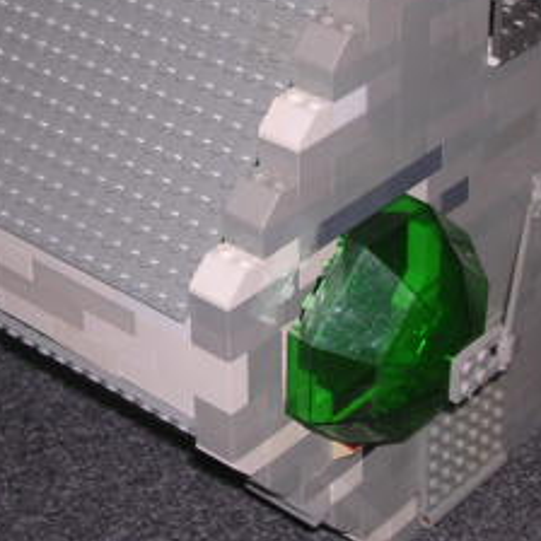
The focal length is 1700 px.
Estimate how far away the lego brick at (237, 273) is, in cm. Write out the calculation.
Opposite edges: (203, 302), (291, 245)
Actual size ≈ 3.1 cm
Size in the image = √((291 - 203)² + (302 - 245)²) = 105 px
Depth = focal length · actual size / size in the image = 1700 · 3.1 / 105 = 50.2 cm
